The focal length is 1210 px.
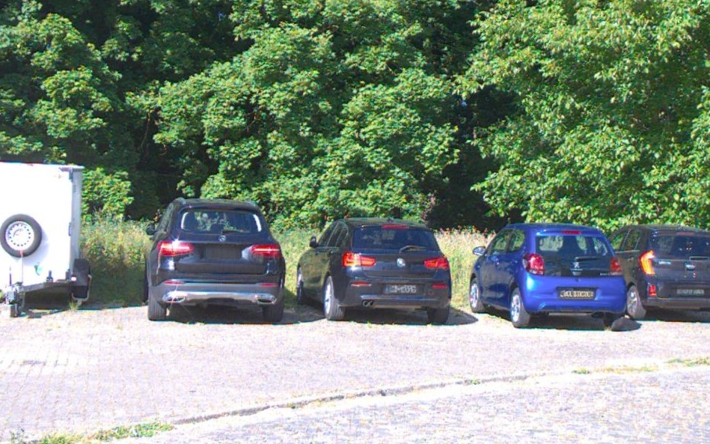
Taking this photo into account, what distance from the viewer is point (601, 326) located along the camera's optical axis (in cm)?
1787

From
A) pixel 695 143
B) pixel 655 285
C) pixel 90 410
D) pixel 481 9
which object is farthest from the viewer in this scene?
pixel 481 9

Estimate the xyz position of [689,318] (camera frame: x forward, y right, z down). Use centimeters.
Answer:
(1983, 545, 150)

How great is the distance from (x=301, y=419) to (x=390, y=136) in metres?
20.5

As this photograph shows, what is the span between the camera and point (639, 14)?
2668 cm

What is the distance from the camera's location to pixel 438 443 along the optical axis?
8.36m

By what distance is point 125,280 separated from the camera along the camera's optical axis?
68.7 ft

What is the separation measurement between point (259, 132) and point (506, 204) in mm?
7844

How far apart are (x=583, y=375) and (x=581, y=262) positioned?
4.88m

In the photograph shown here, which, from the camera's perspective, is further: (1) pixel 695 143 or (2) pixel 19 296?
(1) pixel 695 143

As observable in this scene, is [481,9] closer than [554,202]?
No

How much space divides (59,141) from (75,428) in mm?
21134

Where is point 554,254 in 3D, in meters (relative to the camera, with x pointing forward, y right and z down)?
(17.26, 2.84, 0.44)

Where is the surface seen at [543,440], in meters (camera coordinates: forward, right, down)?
(8.54, 1.32, 1.46)

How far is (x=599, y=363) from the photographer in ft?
44.3

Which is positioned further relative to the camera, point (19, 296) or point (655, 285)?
point (655, 285)

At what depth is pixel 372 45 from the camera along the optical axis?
32370 millimetres

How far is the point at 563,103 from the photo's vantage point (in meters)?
28.5

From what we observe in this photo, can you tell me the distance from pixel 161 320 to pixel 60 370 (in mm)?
4655

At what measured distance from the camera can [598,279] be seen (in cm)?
1730

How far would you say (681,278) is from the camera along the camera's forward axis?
62.2 feet

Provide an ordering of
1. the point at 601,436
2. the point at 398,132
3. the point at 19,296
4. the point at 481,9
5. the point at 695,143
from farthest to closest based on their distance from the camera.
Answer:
the point at 481,9, the point at 398,132, the point at 695,143, the point at 19,296, the point at 601,436

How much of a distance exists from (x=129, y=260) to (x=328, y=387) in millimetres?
11548
